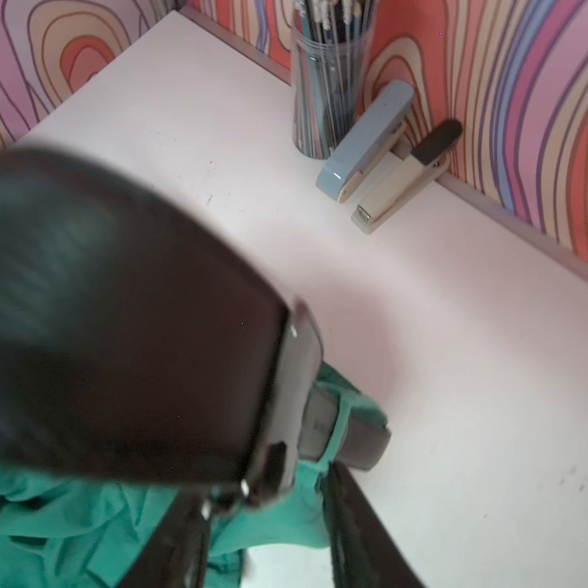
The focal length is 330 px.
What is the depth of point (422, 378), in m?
0.362
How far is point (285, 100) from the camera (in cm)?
49.7
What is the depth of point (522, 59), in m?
0.322
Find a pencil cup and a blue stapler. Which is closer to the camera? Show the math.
Pencil cup: pixel (329, 66), depth ≈ 34.1 cm
Blue stapler: pixel (378, 129), depth ≈ 39.9 cm
Depths: 34.1 < 39.9
Closer to the camera: pencil cup
